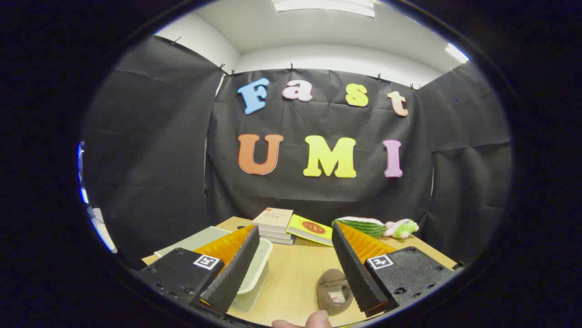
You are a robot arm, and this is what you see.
proximity winner the yellow booklet seen at (311, 229) vs the flat grey-green panel seen at (193, 241): The flat grey-green panel
proximity winner point (231, 154) vs the green striped plush seen at (361, 225): The green striped plush seen at (361, 225)
proximity winner point (364, 103) vs the small pink-green toy seen at (402, 228): The small pink-green toy seen at (402, 228)
measured depth of point (349, 196): 875 millimeters
point (381, 213) depth from viewpoint: 850 millimeters
distance between the small pink-green toy seen at (402, 228) and the yellow booklet seen at (311, 229): 492 millimeters
